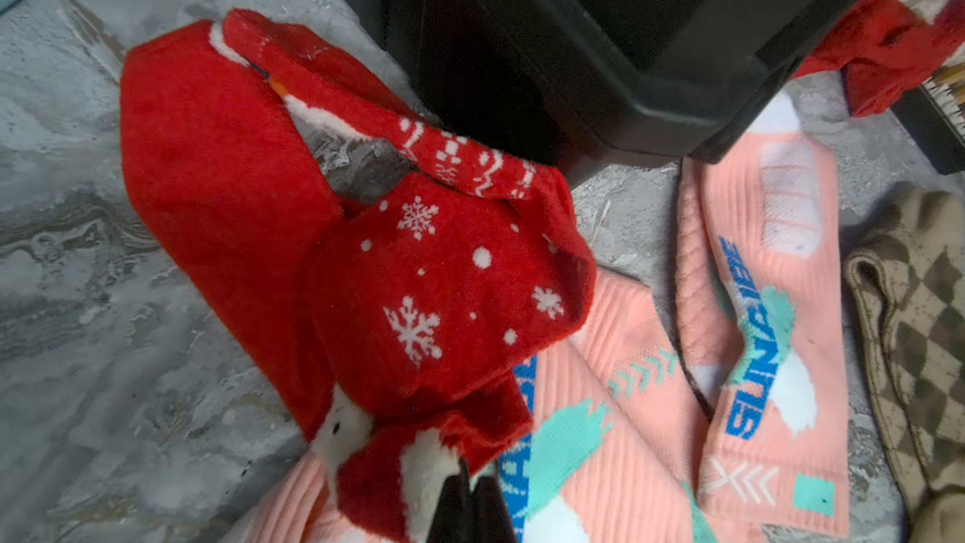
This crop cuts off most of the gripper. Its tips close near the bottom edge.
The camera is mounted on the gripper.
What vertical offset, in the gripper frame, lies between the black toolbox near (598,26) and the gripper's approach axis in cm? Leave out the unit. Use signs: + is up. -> 8.7
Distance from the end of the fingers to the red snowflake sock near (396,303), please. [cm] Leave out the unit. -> 7.0
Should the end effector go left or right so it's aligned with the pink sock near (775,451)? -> right
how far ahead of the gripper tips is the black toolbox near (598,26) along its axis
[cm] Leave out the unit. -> 5.3
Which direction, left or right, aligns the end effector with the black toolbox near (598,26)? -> right
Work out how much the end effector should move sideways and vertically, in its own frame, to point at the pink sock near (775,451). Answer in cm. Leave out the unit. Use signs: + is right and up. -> [13.6, -7.4]
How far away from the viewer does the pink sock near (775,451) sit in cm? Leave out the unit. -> 19.6
